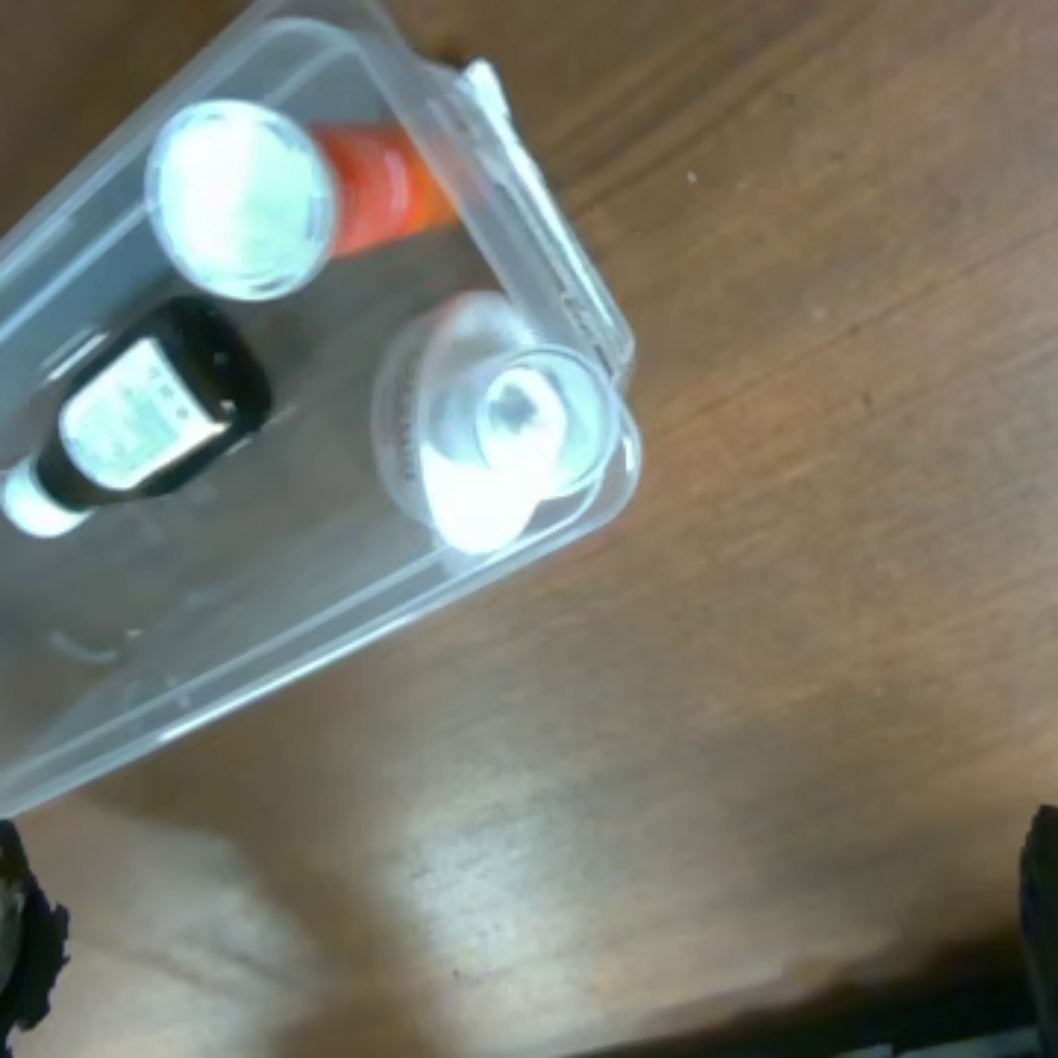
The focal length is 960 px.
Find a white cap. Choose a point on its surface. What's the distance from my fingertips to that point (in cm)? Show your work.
Where the fingertips would meet: pixel (489, 876), depth ≈ 9.5 cm
White cap: pixel (39, 515), depth ≈ 35.7 cm
Forward = object depth − fingertip depth = 35.7 − 9.5 = 26.2 cm
Right of the fingertips ≈ -17.0 cm
Down from the fingertips ≈ -3.9 cm
Total distance = √(forward² + right² + down²) = √(26.2² + (-17.0)² + (-3.9)²) = 31.5 cm
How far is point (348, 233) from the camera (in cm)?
18.8
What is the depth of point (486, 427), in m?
0.209
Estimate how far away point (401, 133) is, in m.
0.203
